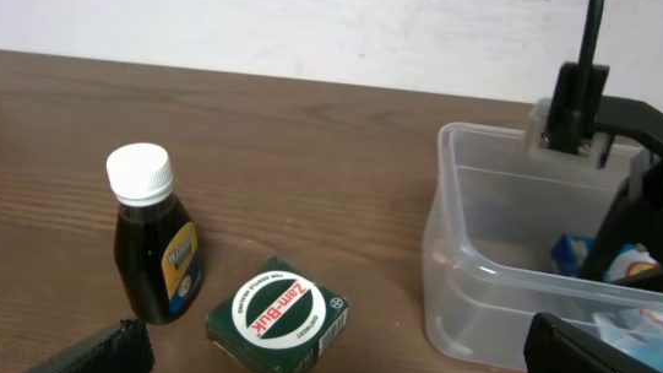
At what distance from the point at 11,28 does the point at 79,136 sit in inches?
11.75

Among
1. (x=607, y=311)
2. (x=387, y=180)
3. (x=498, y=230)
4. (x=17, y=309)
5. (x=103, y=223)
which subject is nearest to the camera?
(x=607, y=311)

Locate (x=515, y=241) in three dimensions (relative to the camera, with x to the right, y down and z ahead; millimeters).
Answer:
(160, 47, 344)

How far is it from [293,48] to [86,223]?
0.362 m

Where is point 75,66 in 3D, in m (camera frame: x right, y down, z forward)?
(-0.362, -0.169, 0.560)

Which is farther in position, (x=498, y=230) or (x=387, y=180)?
(x=387, y=180)

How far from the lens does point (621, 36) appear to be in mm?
530

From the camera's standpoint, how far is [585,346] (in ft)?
0.243

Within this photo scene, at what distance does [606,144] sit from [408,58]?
0.397 metres

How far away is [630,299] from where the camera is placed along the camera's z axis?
0.594ft

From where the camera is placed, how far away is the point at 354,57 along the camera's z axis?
56.5 centimetres

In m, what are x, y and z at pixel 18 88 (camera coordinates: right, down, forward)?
(-0.391, -0.122, 0.493)

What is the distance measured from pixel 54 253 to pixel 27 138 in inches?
7.49

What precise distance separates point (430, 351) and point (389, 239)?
103 millimetres

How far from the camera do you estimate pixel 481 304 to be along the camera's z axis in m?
0.206

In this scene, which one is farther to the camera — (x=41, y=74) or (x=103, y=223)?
(x=41, y=74)

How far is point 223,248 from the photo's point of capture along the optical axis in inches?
12.15

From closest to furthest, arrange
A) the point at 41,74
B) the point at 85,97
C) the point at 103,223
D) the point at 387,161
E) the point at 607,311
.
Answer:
the point at 607,311 → the point at 103,223 → the point at 387,161 → the point at 85,97 → the point at 41,74

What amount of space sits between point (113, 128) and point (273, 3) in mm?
258

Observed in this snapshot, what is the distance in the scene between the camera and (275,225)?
0.335m

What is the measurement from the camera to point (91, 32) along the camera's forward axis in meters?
0.563

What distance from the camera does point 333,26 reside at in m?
0.541

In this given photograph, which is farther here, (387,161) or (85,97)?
(85,97)
